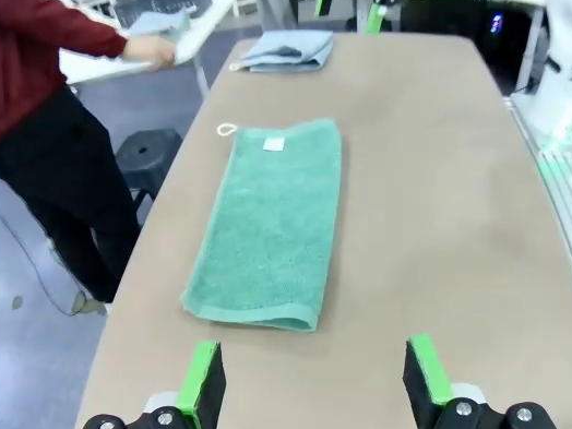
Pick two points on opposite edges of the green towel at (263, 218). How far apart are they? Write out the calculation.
Physical span: about 17.0 cm
Edges: (213, 210), (333, 230)
Span in the image = sqrt((333 - 213)^2 + (230 - 210)^2) = 122 px
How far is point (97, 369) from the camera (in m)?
0.41
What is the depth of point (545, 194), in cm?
52.3
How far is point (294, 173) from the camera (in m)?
0.58
